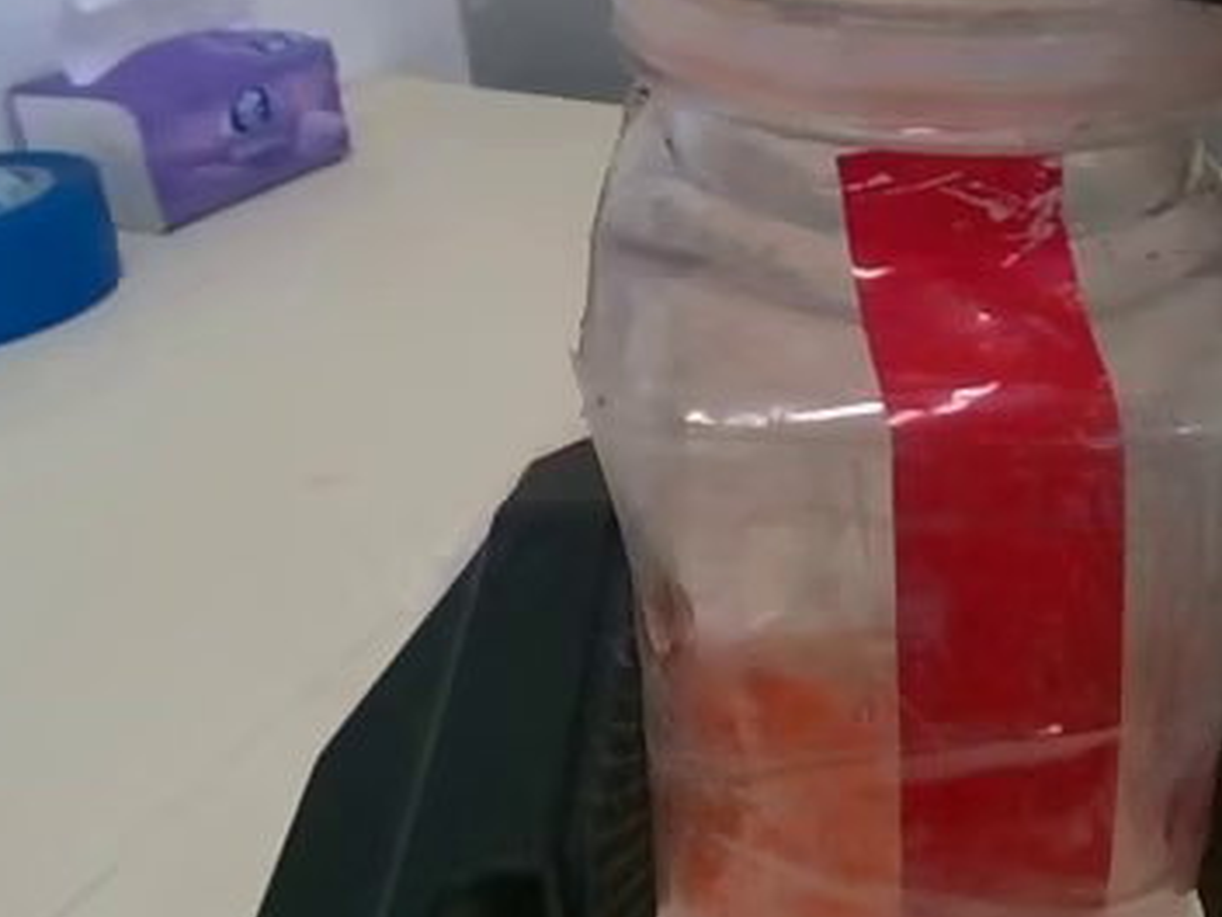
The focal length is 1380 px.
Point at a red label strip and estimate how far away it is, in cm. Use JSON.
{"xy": [998, 387], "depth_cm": 6.1}
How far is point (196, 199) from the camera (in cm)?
62.3
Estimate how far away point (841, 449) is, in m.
0.062
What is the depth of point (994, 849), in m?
0.070
